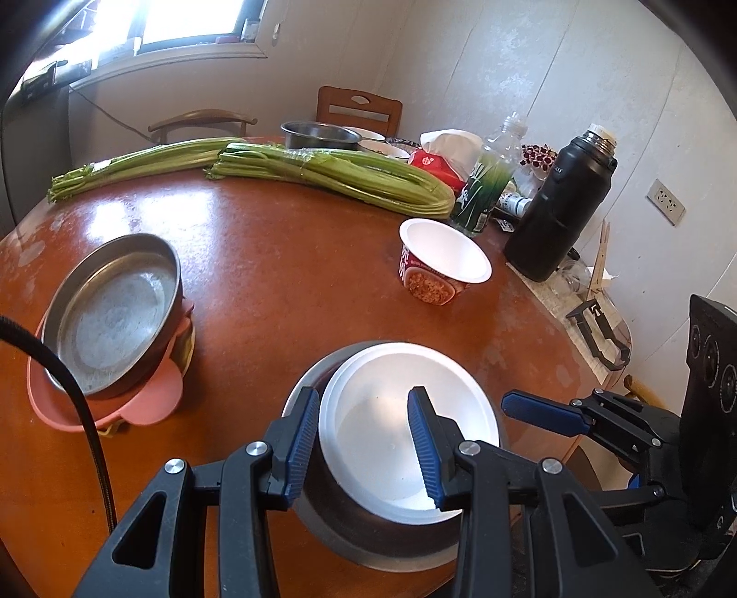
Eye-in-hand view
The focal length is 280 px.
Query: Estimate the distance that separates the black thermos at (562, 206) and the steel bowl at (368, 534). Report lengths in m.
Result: roughly 0.460 metres
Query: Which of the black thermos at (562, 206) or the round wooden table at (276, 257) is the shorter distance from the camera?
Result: the round wooden table
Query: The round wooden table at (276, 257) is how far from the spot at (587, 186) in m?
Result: roughly 0.440 metres
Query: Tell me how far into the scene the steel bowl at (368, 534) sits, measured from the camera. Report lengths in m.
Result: roughly 0.108 metres
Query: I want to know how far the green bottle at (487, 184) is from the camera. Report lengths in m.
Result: roughly 0.372 metres
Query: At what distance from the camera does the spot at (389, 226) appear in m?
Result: roughly 0.388 metres
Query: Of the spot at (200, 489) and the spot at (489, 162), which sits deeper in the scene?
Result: the spot at (489, 162)
